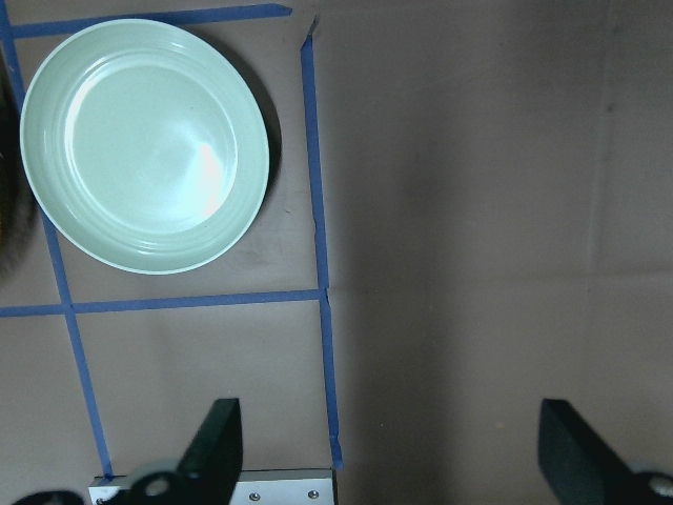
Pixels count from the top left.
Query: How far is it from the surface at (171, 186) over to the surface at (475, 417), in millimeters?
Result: 365 millimeters
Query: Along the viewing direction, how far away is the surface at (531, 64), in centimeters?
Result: 39.0 centimeters
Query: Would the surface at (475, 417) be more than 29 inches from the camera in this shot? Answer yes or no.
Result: no
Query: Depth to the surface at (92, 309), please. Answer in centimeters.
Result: 45.7 centimeters
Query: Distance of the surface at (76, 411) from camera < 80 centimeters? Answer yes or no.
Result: yes
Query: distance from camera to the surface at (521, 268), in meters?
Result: 0.446 meters
